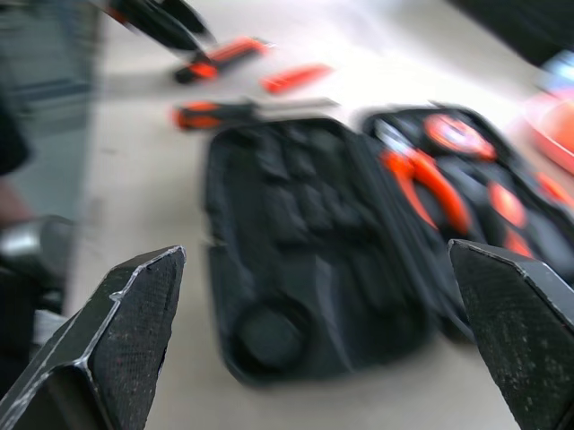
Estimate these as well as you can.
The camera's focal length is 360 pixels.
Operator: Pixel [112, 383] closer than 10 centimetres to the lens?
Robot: Yes.
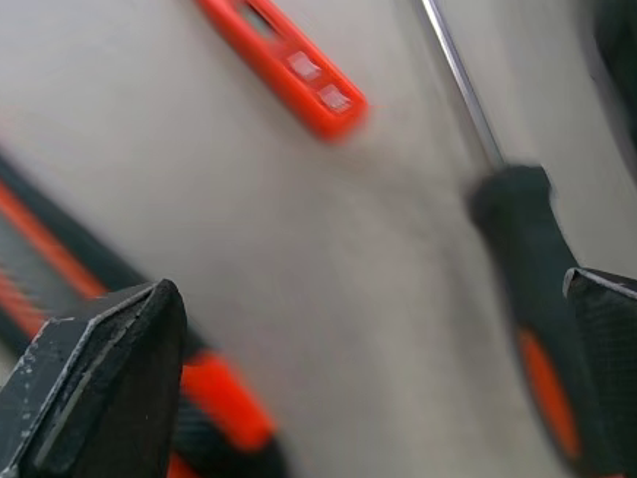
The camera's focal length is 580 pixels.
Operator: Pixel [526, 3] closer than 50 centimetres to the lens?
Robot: Yes.
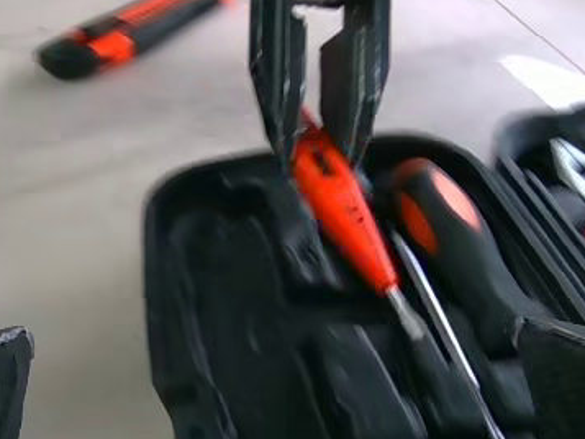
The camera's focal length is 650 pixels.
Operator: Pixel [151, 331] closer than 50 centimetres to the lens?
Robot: Yes.
